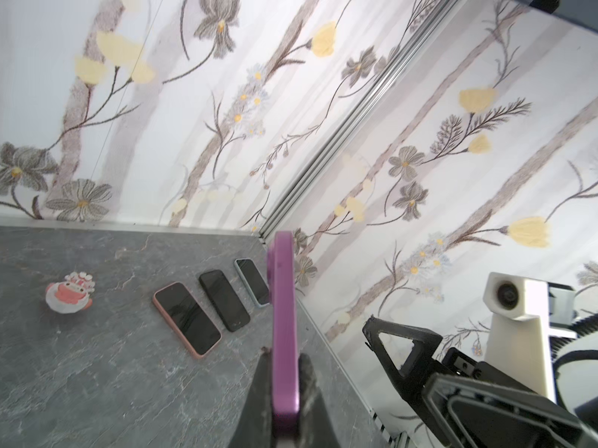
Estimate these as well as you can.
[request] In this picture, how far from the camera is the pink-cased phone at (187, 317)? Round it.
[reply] About 50cm
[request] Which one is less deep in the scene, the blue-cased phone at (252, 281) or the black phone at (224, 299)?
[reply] The black phone
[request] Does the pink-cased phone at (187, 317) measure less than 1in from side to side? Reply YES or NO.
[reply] NO
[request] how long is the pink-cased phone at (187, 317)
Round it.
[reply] About 15cm
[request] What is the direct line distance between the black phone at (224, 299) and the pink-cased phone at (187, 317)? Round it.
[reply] About 11cm
